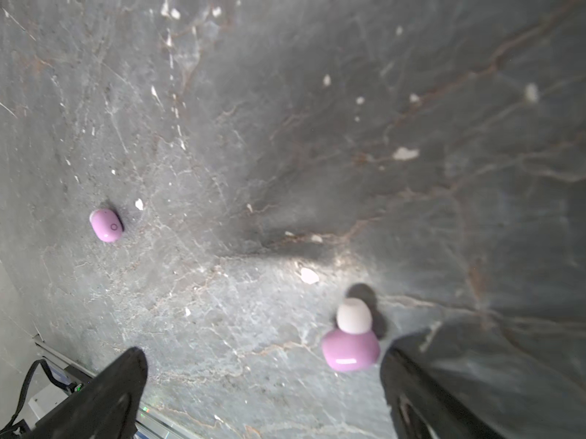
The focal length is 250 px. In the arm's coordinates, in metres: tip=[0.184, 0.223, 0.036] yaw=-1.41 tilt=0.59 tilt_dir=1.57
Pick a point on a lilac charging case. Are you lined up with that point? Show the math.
Lilac charging case: pixel (106, 223)
Going straight down, the gripper lands at: (293, 316)
Error right in the picture ~ -0.132 m
Error up in the picture ~ 0.019 m
Picture right, in the arm's axes = (cos(yaw), sin(yaw)) = (cos(-1.41), sin(-1.41)) = (0.160, -0.987)
Picture up, in the arm's axes = (-sin(yaw), cos(yaw)) = (0.987, 0.160)
Move = error right * picture right + error up * picture up = -0.132 * (0.160, -0.987) + 0.019 * (0.987, 0.160) = (-0.002, 0.133) m
Goal = tip + move = (0.184, 0.223) + (-0.002, 0.133) = (0.182, 0.356) m
Distance to move = sqrt((-0.002)**2 + 0.133**2) = 0.133 m
Lined up (within 0.02 m)? 0.133 >= 0.02, so no
